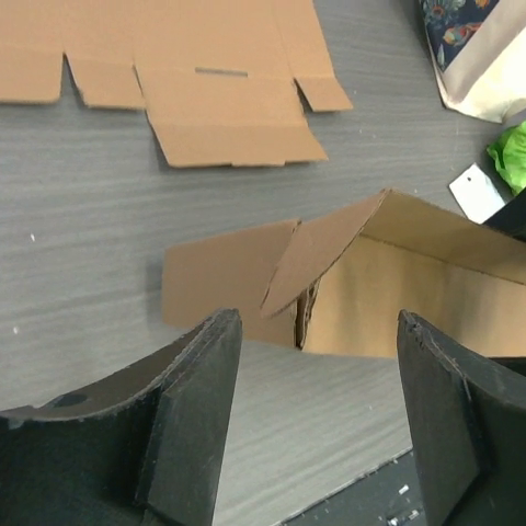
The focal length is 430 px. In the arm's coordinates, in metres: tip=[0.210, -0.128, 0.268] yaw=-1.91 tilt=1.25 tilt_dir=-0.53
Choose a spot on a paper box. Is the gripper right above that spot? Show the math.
Paper box: at (286, 263)
Spot straight below the gripper: (167, 372)
Error right in the image ≈ 0.009 m
Error up in the image ≈ 0.036 m
Image right, in the arm's axes = (cos(yaw), sin(yaw)) = (cos(-1.91), sin(-1.91)) = (-0.333, -0.943)
Image up, in the arm's axes = (-sin(yaw), cos(yaw)) = (0.943, -0.333)
Move = error right · image right + error up · image up = 0.009 · (-0.333, -0.943) + 0.036 · (0.943, -0.333) = (0.031, -0.020) m
Goal = tip + move = (0.210, -0.128) + (0.031, -0.020) = (0.241, -0.148) m
Length of the move = √(0.031² + (-0.020)²) = 0.037 m
Lined up (within 0.02 m)? 0.037 ≥ 0.02, so no
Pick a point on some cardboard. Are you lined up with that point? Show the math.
Cardboard: at (213, 68)
Spot straight below the gripper: (167, 372)
Error right in the image ≈ 0.009 m
Error up in the image ≈ 0.317 m
Image right, in the arm's axes = (cos(yaw), sin(yaw)) = (cos(-1.91), sin(-1.91)) = (-0.333, -0.943)
Image up, in the arm's axes = (-sin(yaw), cos(yaw)) = (0.943, -0.333)
Move = error right · image right + error up · image up = 0.009 · (-0.333, -0.943) + 0.317 · (0.943, -0.333) = (0.296, -0.114) m
Goal = tip + move = (0.210, -0.128) + (0.296, -0.114) = (0.506, -0.242) m
Length of the move = √(0.296² + (-0.114)²) = 0.317 m
Lined up (within 0.02 m)? 0.317 ≥ 0.02, so no
